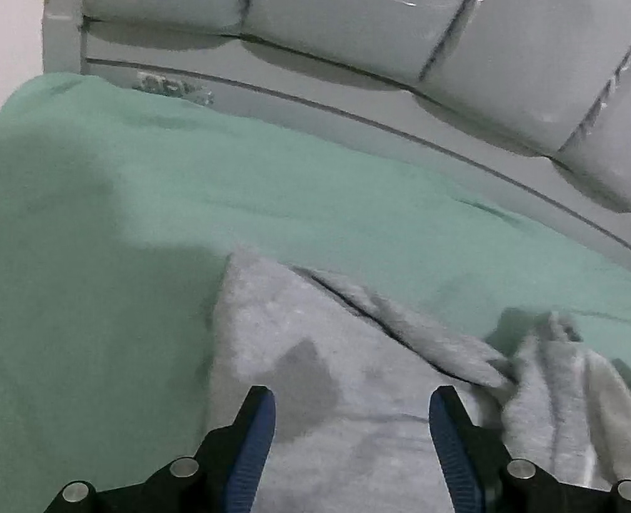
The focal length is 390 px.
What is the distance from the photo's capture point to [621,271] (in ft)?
1.464

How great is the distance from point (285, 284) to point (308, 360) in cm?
5.2

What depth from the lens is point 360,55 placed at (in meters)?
0.308

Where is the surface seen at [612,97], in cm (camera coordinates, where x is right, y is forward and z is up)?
(29.4, 27.9, 17.5)

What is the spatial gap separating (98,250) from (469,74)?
1.107 ft

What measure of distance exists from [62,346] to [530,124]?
0.435 meters

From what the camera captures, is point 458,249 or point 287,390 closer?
point 287,390

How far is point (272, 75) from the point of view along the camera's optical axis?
0.340 meters

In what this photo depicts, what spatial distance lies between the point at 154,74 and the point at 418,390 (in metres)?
0.383

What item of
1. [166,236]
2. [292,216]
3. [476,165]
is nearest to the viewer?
[166,236]

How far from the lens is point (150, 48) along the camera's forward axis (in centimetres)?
31.8

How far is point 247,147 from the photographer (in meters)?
0.342

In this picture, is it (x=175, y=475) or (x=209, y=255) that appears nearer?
(x=175, y=475)

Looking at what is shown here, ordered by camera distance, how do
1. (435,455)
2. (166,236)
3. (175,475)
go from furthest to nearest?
1. (166,236)
2. (435,455)
3. (175,475)

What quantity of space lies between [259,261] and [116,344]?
108 mm

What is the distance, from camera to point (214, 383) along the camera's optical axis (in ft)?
0.602

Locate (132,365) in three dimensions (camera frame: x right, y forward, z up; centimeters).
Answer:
(-11.1, 20.3, -6.1)

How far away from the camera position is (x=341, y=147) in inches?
15.12

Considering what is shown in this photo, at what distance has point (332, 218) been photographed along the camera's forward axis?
12.81 inches

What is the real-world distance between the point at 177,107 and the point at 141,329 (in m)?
0.229

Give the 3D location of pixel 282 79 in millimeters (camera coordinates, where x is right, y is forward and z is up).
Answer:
(-35, 342, 171)

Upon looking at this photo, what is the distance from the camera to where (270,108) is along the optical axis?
14.45 inches

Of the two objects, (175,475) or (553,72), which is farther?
(553,72)
